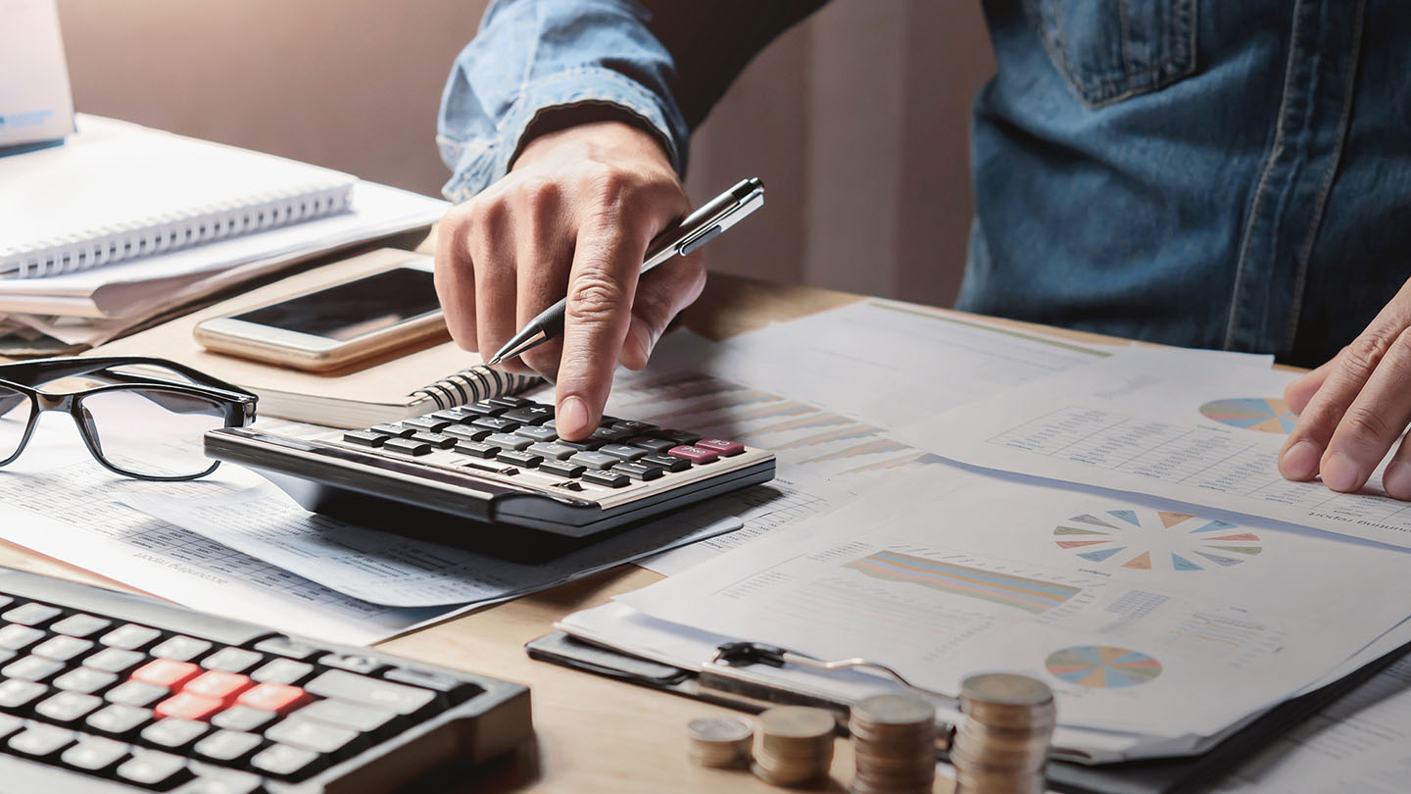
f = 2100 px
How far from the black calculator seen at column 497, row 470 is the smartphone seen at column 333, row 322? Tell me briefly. About 20.5 centimetres apart.
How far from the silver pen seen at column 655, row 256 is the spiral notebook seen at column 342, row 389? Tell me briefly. About 13.1 centimetres apart.
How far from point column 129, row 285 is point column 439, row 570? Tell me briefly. About 29.9 centimetres apart.
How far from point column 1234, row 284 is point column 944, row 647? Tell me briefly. About 44.3 centimetres apart.
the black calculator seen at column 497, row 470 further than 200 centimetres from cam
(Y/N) N.
